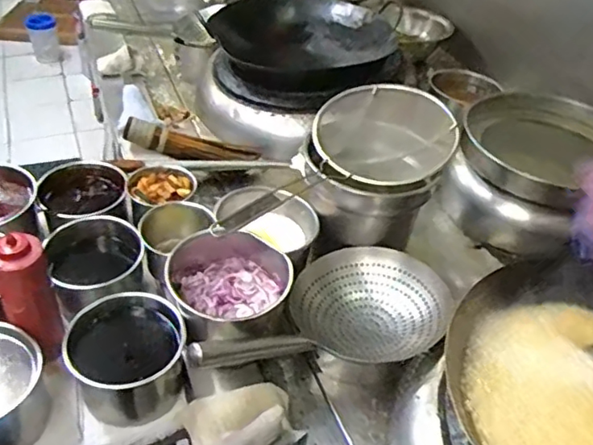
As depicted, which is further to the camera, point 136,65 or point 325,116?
point 136,65

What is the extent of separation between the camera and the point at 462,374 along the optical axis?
69.7cm

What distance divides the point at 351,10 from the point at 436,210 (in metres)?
0.63

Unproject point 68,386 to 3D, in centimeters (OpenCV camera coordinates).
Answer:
(-32.0, 23.1, 78.8)

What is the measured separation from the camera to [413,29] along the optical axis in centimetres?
175.9

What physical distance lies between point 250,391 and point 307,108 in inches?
27.84

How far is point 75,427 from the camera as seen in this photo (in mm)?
746

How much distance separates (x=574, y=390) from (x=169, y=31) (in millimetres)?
1401

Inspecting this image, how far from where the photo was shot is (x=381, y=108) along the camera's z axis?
1.19m

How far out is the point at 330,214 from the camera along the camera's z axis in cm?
98.0

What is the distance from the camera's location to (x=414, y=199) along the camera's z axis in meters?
0.93

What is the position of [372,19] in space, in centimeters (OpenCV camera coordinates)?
(19.2, -51.4, 147.0)

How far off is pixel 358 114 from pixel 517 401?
59.8cm

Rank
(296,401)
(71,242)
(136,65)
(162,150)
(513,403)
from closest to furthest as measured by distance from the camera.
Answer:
(513,403)
(296,401)
(71,242)
(162,150)
(136,65)

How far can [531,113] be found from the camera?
1222 mm

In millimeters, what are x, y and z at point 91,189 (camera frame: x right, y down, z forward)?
(-376, -61, 1030)

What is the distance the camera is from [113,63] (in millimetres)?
1430

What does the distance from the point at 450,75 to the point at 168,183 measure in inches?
31.79

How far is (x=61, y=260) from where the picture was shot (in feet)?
3.07

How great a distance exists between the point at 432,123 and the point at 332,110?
284 millimetres

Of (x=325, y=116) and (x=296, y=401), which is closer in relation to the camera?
(x=296, y=401)

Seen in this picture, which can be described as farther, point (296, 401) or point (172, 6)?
point (172, 6)

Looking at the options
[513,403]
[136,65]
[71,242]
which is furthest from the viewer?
[136,65]
